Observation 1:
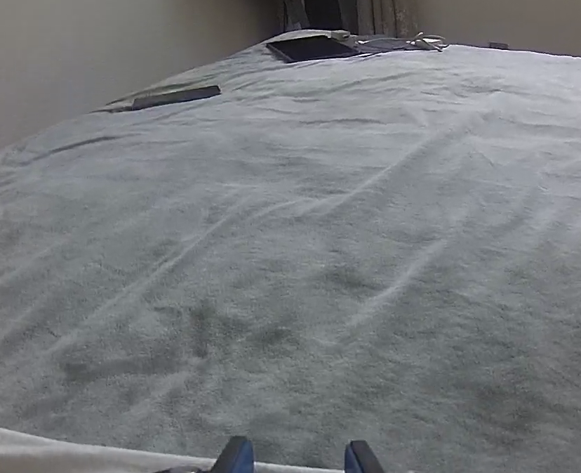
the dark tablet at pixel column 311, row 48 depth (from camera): 125.0 cm
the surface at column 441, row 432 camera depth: 18.6 cm
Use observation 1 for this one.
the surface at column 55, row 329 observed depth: 28.7 cm
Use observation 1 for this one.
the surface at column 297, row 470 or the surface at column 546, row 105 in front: the surface at column 297, row 470
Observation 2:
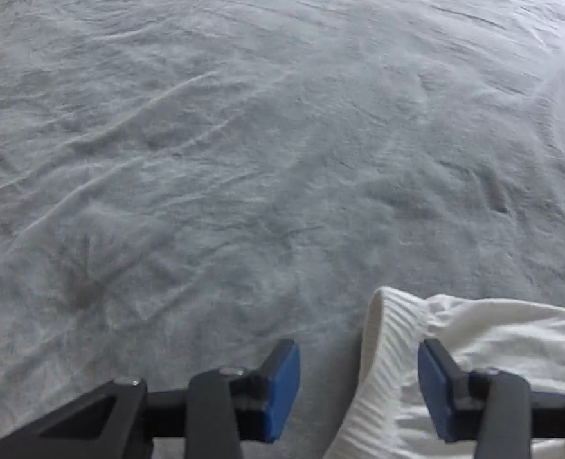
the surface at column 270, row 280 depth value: 24.1 cm
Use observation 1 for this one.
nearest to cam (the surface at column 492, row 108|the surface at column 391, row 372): the surface at column 391, row 372
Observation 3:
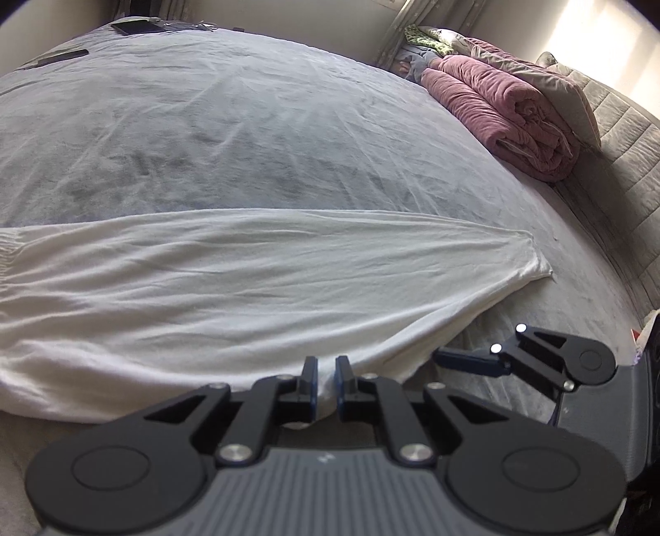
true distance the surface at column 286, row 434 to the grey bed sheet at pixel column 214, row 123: 35.9 cm
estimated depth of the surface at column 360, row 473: 5.5 cm
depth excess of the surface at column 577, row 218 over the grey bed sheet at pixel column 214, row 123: 52.8 cm
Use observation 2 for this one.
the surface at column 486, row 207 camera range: 29.2 cm
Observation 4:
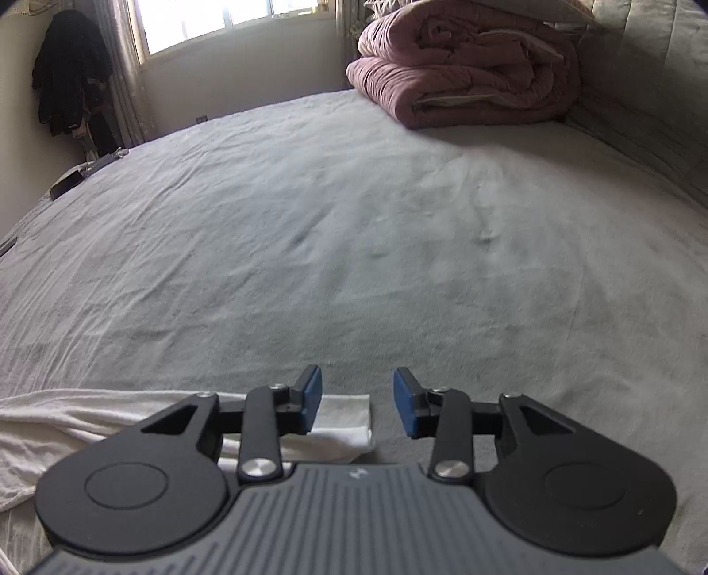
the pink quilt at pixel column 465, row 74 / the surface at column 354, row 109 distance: 33.6 cm
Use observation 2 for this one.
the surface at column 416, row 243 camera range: 26.5 cm
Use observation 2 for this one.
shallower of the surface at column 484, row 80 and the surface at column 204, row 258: the surface at column 204, row 258
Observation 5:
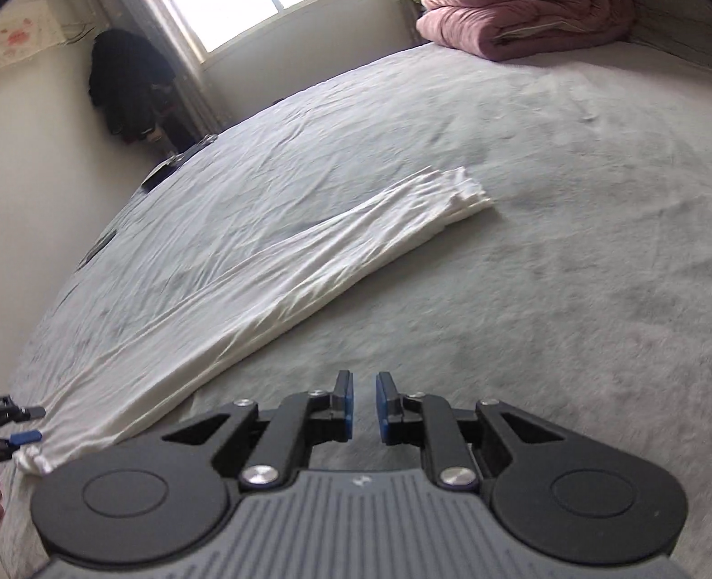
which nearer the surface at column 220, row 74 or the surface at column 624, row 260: the surface at column 624, row 260
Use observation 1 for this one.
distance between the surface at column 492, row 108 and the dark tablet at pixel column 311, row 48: 72.3 cm
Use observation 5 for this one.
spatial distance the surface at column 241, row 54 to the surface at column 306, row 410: 257.6 cm
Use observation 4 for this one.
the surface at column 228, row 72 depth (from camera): 172.5 cm
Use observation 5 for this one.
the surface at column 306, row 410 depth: 8.7 cm
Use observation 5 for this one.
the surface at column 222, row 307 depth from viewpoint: 29.6 cm
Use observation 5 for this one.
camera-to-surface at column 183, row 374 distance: 24.8 cm
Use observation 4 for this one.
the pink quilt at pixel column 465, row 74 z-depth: 55.5 cm
